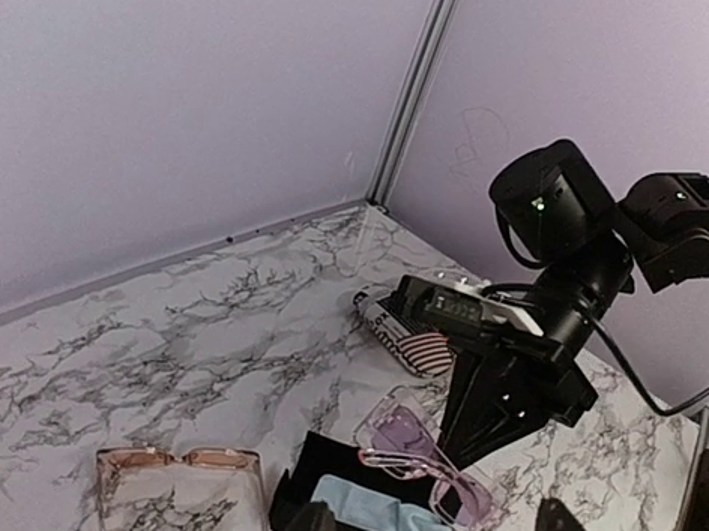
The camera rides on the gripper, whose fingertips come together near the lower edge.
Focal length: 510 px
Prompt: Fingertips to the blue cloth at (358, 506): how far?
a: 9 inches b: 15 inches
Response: b

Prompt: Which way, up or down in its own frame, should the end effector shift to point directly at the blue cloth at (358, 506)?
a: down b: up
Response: a

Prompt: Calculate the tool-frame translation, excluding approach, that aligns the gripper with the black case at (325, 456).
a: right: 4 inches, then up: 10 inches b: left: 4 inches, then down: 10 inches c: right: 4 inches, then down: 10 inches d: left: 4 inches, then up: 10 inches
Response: b

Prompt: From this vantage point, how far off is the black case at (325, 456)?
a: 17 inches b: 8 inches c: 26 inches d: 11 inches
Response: a

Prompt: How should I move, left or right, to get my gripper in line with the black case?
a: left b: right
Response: a

